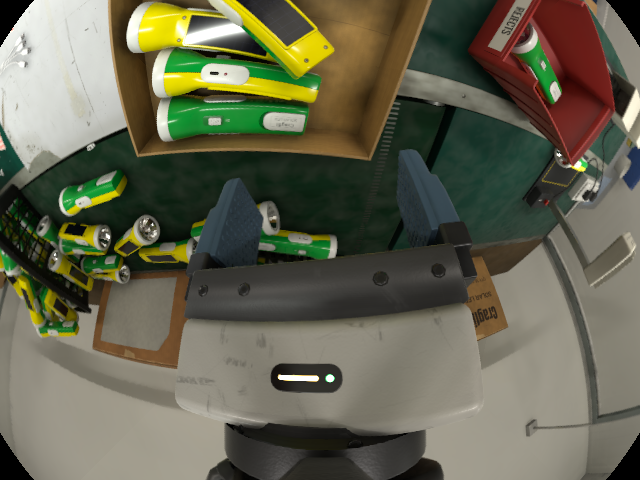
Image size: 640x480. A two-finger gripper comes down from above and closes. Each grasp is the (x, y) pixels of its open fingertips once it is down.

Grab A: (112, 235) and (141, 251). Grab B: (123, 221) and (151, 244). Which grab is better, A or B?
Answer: B

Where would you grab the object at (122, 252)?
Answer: [[119, 225], [144, 245]]

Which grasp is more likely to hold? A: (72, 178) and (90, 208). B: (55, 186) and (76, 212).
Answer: A

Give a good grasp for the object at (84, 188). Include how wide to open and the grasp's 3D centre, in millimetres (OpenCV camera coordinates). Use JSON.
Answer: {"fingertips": [[86, 171], [105, 202]], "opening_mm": 81, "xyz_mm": [-401, -93, 253]}

